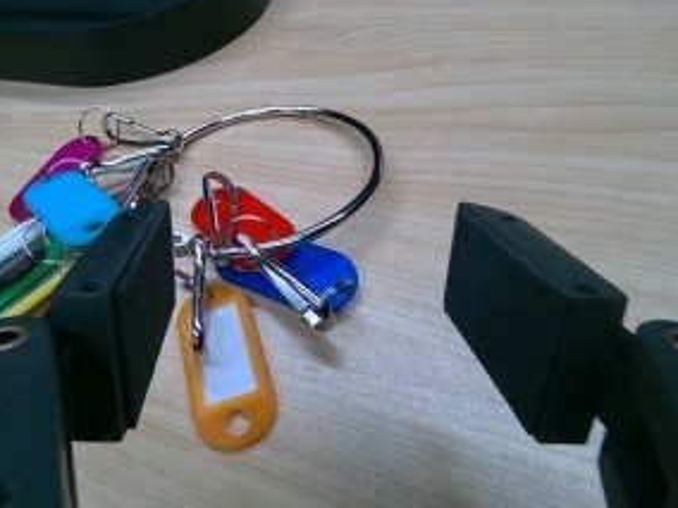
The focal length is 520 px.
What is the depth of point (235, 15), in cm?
25.5
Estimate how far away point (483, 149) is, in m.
0.179
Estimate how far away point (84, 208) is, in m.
0.167
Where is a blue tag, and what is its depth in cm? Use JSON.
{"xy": [70, 203], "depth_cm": 17.0}
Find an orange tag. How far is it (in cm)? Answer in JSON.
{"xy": [232, 394], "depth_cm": 13.3}
